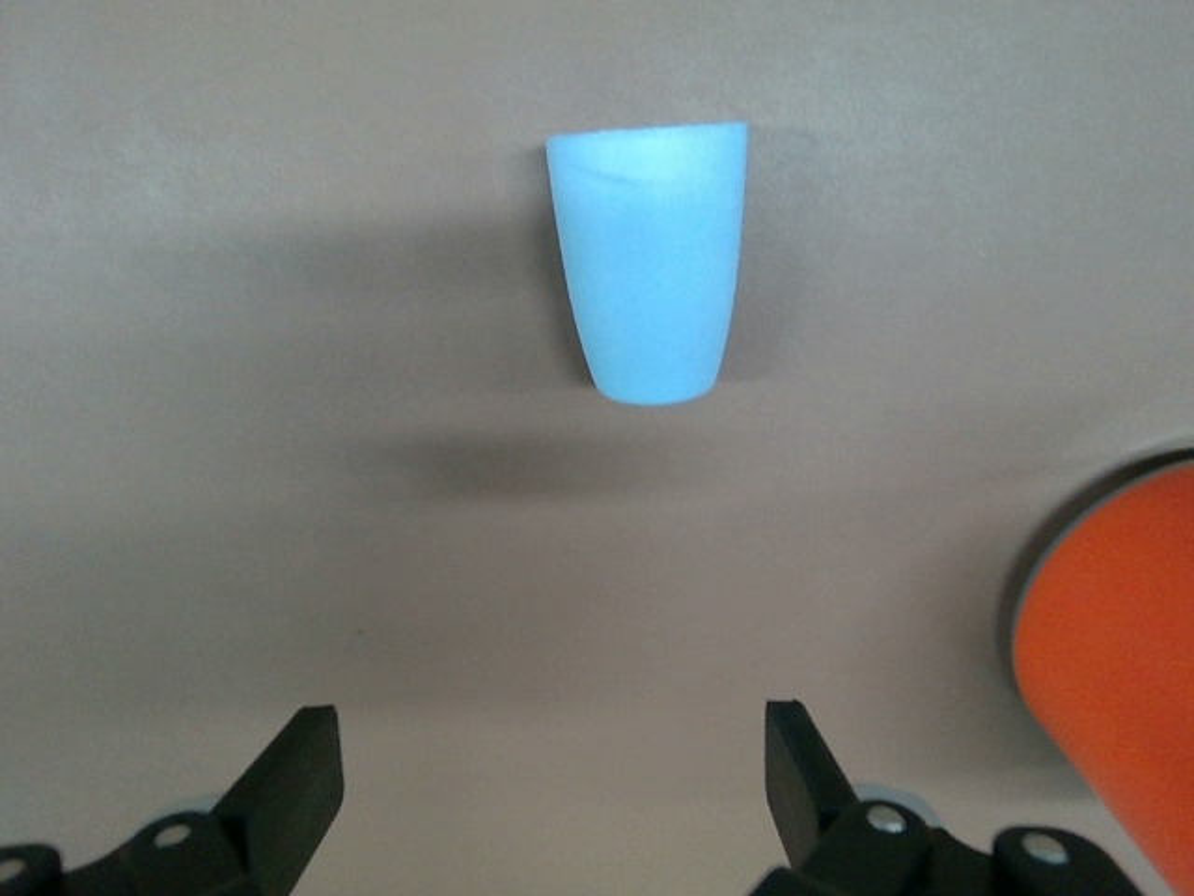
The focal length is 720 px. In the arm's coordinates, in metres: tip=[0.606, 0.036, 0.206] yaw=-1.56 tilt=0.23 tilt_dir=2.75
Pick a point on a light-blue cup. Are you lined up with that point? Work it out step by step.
Light-blue cup: at (648, 200)
Spot straight below the gripper: (612, 440)
Error right in the image ≈ 0.017 m
Error up in the image ≈ 0.111 m
Image right, in the arm's axes = (cos(yaw), sin(yaw)) = (cos(-1.56), sin(-1.56)) = (0.011, -1.000)
Image up, in the arm's axes = (-sin(yaw), cos(yaw)) = (1.000, 0.011)
Move = error right · image right + error up · image up = 0.017 · (0.011, -1.000) + 0.111 · (1.000, 0.011) = (0.111, -0.016) m
Goal = tip + move = (0.606, 0.036) + (0.111, -0.016) = (0.717, 0.020) m
Distance to move = √(0.111² + (-0.016)²) = 0.112 m
Lined up (within 0.02 m)? 0.112 ≥ 0.02, so no
